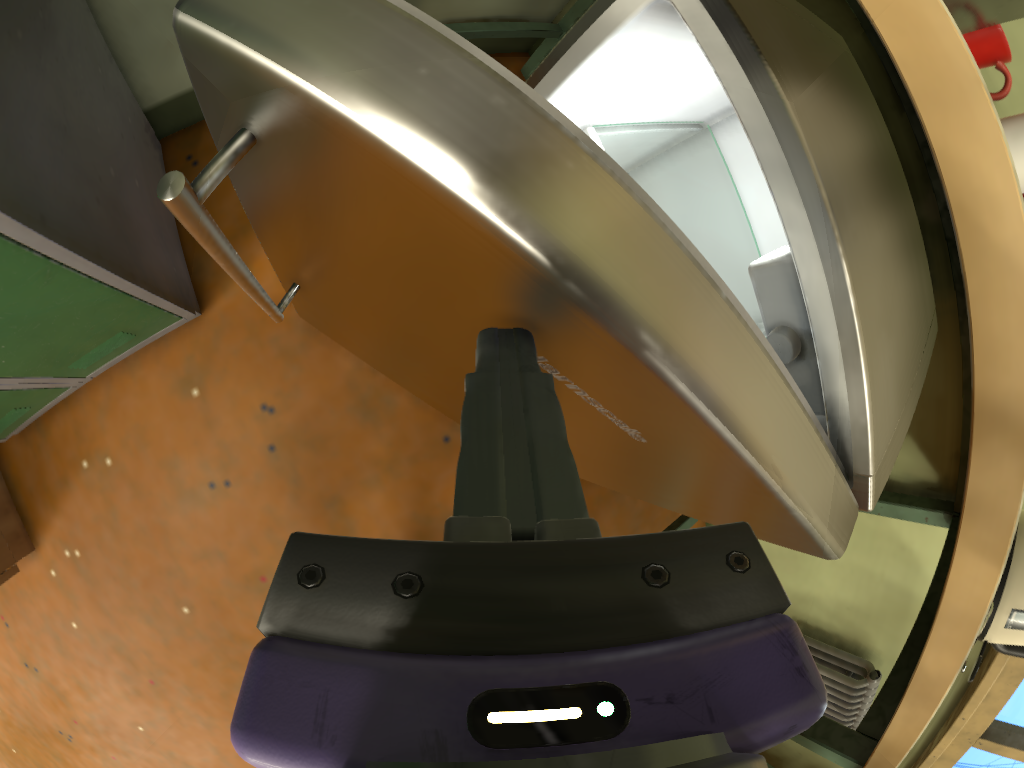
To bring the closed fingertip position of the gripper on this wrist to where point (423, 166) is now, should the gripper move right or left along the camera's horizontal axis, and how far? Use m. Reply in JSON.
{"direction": "left", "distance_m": 0.021}

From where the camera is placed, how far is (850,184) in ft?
0.718

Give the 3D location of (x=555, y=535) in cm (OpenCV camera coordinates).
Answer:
(0.8, 2.8, 7.4)

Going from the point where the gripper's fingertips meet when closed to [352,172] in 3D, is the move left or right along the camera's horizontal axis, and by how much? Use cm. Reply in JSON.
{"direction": "left", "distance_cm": 4.9}

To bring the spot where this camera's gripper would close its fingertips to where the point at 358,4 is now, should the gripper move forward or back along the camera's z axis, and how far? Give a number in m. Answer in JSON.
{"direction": "back", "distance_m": 0.082}

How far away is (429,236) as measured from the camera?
0.442ft

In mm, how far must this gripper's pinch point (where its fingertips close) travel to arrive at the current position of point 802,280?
224

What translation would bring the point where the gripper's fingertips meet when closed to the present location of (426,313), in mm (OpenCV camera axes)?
(-44, -24, 57)

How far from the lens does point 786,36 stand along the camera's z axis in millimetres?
201

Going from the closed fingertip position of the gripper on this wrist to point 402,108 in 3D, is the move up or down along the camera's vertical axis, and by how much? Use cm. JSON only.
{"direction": "up", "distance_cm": 6.0}

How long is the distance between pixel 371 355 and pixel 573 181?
1.696 ft

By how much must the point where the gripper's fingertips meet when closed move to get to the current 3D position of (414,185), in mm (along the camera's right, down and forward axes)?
(-25, -42, -59)

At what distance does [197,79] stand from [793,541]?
41.7 cm

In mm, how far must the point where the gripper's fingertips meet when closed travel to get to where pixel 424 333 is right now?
118

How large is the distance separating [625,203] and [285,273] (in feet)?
1.176

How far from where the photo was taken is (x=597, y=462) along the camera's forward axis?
0.362 m

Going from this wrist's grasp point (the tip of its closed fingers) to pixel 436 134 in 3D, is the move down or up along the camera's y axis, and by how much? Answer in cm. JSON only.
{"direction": "up", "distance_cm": 5.3}

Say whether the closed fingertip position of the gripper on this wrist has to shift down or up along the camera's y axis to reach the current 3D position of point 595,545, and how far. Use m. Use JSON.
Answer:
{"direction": "down", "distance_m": 0.041}

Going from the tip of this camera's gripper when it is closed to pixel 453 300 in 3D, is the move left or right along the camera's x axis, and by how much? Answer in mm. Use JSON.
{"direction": "left", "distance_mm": 23}

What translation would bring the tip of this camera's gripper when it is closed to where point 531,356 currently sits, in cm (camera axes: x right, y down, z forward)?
(1.0, 0.6, -2.5)
